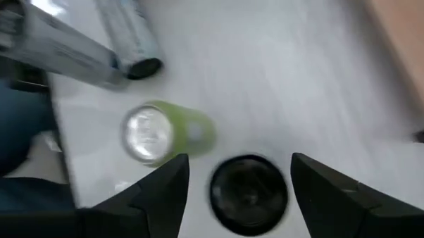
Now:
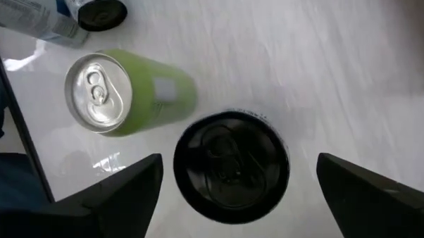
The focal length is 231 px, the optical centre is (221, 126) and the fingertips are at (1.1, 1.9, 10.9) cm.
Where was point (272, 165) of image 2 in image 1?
[278, 193]
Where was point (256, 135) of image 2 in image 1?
[266, 172]
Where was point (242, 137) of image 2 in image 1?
[255, 173]
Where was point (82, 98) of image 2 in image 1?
[133, 137]
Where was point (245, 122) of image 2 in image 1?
[258, 162]
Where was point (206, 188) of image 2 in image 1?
[229, 208]
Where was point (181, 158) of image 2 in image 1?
[211, 187]
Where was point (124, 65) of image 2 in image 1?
[167, 114]
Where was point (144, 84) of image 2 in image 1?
[180, 128]
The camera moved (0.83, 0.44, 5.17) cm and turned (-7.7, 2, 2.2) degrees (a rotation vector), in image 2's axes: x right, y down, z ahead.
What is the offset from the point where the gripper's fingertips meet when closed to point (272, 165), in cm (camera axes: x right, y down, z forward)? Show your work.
Match in image 1: (278, 193)
Lens distortion: small
Corrected for the turn = (278, 193) rotated by (7.7, -2, -2.2) degrees = (270, 158)
Shift in y = 158 - 165 = -7 px, too small to triangulate
Depth ~ 10.5 cm
Right of the camera = (x - centre x) * depth / focal length = (272 - 221) * 10.5 / 231 = 2.3 cm
Down from the camera = (y - centre y) * depth / focal length = (165 - 126) * 10.5 / 231 = 1.8 cm
Offset = (right, down, depth) - fingertips = (2.3, 1.8, 10.5) - (1.1, 1.9, 10.9) = (1.2, -0.1, -0.4) cm
Between the fingers? yes
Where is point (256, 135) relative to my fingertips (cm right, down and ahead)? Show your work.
Match in image 1: (266, 172)
Lens distortion: small
Corrected for the turn = (266, 172) rotated by (7.7, -2, -2.2) degrees = (258, 139)
Shift in y = 139 - 135 = 4 px, too small to triangulate
Depth ~ 10.6 cm
Right of the camera = (x - centre x) * depth / focal length = (256 - 221) * 10.6 / 231 = 1.6 cm
Down from the camera = (y - centre y) * depth / focal length = (135 - 126) * 10.6 / 231 = 0.4 cm
Offset = (right, down, depth) - fingertips = (1.6, 0.4, 10.6) - (1.1, 1.9, 10.9) = (0.5, -1.5, -0.3) cm
Between the fingers? maybe
